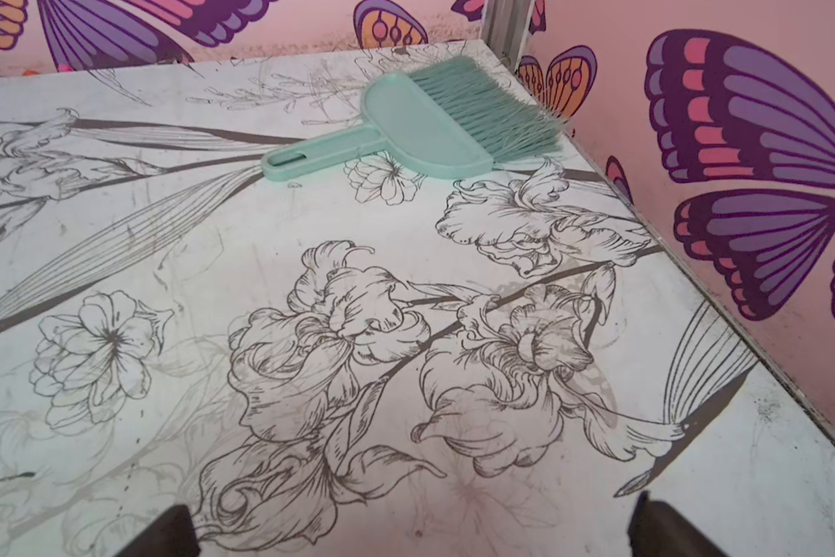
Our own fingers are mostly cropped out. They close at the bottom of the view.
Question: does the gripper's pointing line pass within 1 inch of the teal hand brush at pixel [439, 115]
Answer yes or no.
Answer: no

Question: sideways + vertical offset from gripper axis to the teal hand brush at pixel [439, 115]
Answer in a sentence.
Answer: You'd move 0.5 inches to the right and 1.3 inches up.

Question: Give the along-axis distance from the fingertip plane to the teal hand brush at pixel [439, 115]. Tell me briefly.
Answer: 10.7 inches ahead.

